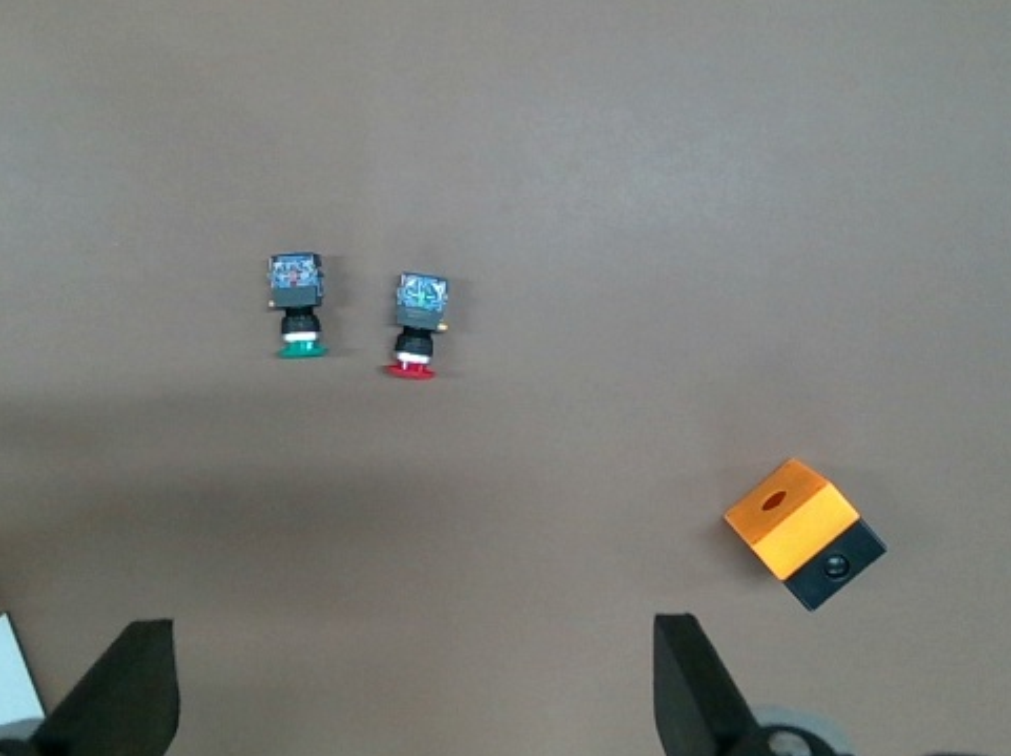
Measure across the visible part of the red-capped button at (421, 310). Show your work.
Actual size: about 7.9 cm
Edges: (412, 378), (426, 274)
Size in the image = sqrt((426 - 412)^2 + (378 - 274)^2) = 105 px
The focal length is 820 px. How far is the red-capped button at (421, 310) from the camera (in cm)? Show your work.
Distance = focal length * actual size / size in the image = 820 * 7.9 / 105 = 61.7 cm
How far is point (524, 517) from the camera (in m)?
0.646
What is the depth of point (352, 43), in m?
0.615
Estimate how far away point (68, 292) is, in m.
0.641
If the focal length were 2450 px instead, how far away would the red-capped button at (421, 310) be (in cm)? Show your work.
Distance = focal length * actual size / size in the image = 2450 * 7.9 / 105 = 184.3 cm
